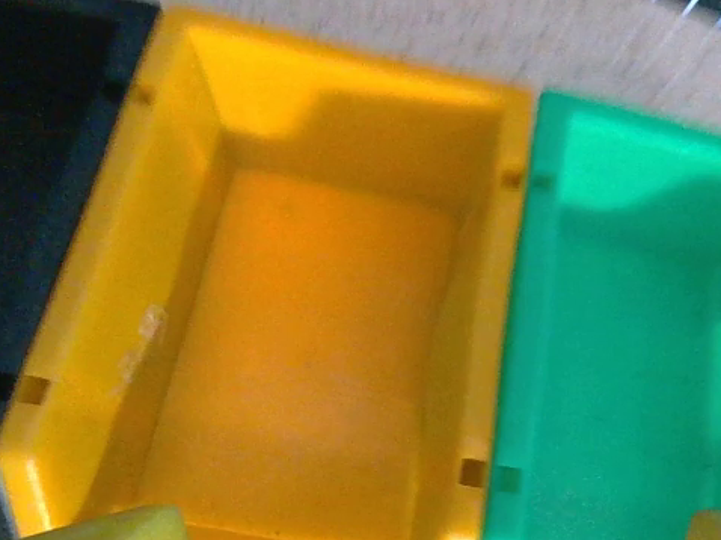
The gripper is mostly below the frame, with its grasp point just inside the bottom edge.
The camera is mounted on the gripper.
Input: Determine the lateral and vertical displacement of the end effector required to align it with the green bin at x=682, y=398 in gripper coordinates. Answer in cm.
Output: Right: 10.5 centimeters, down: 6.9 centimeters.
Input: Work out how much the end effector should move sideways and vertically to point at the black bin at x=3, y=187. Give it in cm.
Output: Left: 17.8 centimeters, up: 1.4 centimeters.
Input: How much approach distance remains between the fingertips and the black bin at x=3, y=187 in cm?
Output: About 16.7 centimeters.
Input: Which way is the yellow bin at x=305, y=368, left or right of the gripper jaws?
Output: Left.
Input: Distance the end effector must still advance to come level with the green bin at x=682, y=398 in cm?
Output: About 14.0 centimeters.
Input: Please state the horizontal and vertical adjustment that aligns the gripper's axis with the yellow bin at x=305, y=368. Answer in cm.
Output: Left: 5.1 centimeters, down: 4.9 centimeters.
